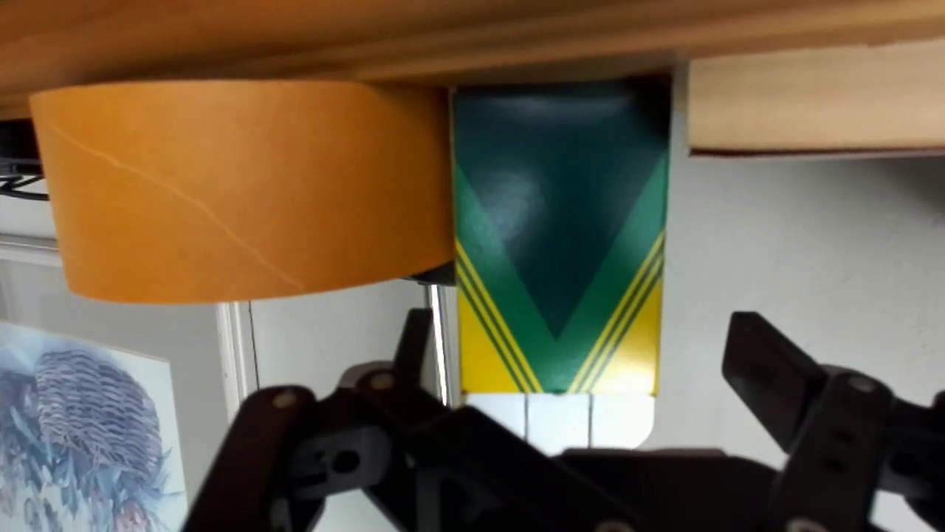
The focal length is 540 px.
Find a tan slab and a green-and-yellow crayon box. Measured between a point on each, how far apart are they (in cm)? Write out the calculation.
Tan slab: pixel (819, 103), depth: about 10.2 cm
Green-and-yellow crayon box: pixel (557, 244), depth: about 14.4 cm
Gap across the image: about 4.9 cm
Depth gap = 14.4 - 10.2 = 4.2 cm
Distance = sqrt(gap across the image^2 + depth gap^2) = sqrt(4.9^2 + 4.2^2) = 6.5 cm
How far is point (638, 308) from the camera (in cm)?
14.6
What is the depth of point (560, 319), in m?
0.15
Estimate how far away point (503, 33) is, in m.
0.10
